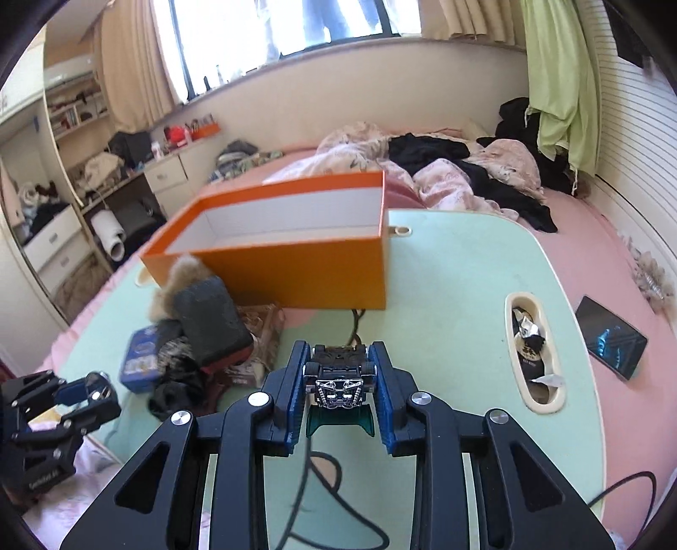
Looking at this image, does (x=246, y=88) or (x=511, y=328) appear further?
(x=246, y=88)

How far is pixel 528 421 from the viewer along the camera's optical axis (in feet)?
0.356

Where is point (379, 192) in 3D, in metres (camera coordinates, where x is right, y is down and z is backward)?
(0.043, -0.091, -0.247)

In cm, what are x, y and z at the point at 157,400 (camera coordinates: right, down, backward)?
(-12.1, 7.9, -13.3)

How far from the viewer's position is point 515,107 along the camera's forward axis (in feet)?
2.457

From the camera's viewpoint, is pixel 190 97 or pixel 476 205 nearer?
pixel 476 205

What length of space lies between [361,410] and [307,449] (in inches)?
2.62

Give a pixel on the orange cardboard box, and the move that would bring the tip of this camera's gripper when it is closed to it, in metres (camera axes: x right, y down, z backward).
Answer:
(296, 271), offset (-0.029, -0.045, -0.049)

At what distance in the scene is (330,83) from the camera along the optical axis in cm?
104.4

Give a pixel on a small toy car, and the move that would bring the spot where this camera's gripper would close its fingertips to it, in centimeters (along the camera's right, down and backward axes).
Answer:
(340,374), offset (0.1, -0.3, 3.8)

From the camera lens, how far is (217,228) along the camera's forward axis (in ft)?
1.047

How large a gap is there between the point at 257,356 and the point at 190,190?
1425mm

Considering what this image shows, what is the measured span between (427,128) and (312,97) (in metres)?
0.615

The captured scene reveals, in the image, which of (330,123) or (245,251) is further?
(330,123)

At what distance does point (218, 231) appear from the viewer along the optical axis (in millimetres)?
323

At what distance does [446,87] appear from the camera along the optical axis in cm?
90.0

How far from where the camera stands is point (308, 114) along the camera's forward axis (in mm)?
1185

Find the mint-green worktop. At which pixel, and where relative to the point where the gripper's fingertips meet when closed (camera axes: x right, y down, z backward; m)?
(465, 262), offset (0.119, -0.056, -0.092)

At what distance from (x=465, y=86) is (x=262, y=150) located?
3.907 feet

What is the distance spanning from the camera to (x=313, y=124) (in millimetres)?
1221
